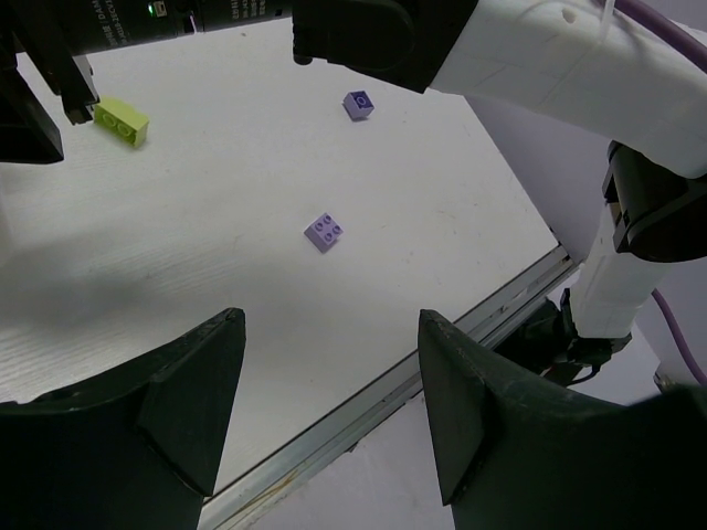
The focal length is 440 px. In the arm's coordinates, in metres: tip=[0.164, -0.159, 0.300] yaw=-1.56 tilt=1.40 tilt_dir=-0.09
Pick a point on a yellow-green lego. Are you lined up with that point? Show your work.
Yellow-green lego: pixel (128, 124)
Spot straight below the gripper: (173, 423)
Error right in the picture ≈ -0.098 m
Error up in the picture ≈ 0.268 m
Picture right, in the arm's axes = (cos(yaw), sin(yaw)) = (cos(-1.56), sin(-1.56)) = (0.011, -1.000)
Picture up, in the arm's axes = (-sin(yaw), cos(yaw)) = (1.000, 0.011)
Move = error right × picture right + error up × picture up = -0.098 × (0.011, -1.000) + 0.268 × (1.000, 0.011) = (0.267, 0.101) m
Target = tip + move = (0.164, -0.159) + (0.267, 0.101) = (0.431, -0.058) m
Length of the move = √(0.267² + 0.101²) = 0.285 m
Lined up (within 0.02 m)? 0.285 ≥ 0.02, so no
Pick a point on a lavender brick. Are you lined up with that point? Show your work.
Lavender brick: pixel (323, 232)
Spot straight below the gripper: (173, 423)
Error right in the picture ≈ 0.124 m
Error up in the picture ≈ 0.218 m
Picture right, in the arm's axes = (cos(yaw), sin(yaw)) = (cos(-1.56), sin(-1.56)) = (0.011, -1.000)
Picture up, in the arm's axes = (-sin(yaw), cos(yaw)) = (1.000, 0.011)
Move = error right × picture right + error up × picture up = 0.124 × (0.011, -1.000) + 0.218 × (1.000, 0.011) = (0.219, -0.122) m
Target = tip + move = (0.164, -0.159) + (0.219, -0.122) = (0.383, -0.281) m
Length of the move = √(0.219² + (-0.122)²) = 0.251 m
Lined up (within 0.02 m)? 0.251 ≥ 0.02, so no
